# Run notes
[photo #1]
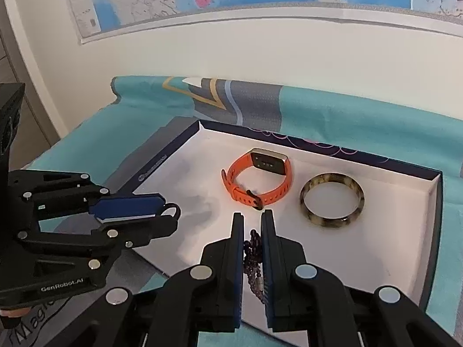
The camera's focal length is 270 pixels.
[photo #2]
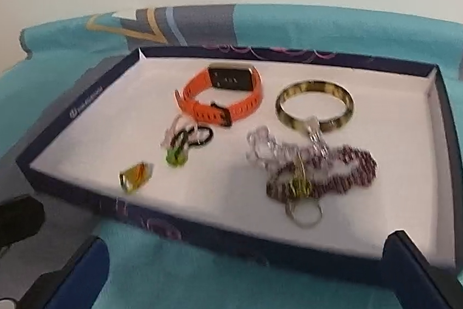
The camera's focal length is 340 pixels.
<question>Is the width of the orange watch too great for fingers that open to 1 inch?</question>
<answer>yep</answer>
